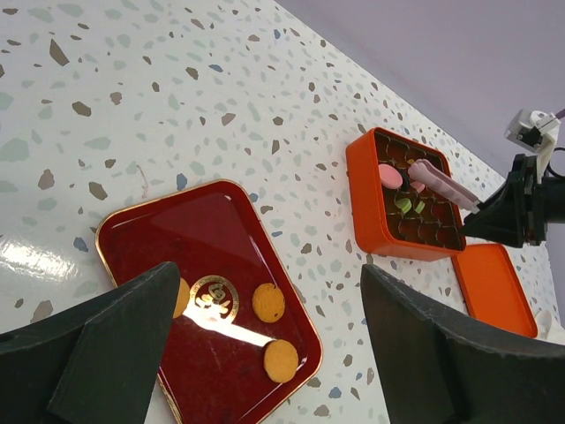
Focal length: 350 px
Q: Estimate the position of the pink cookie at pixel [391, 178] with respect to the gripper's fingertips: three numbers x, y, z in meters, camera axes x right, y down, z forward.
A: (0.159, -0.077, 0.352)
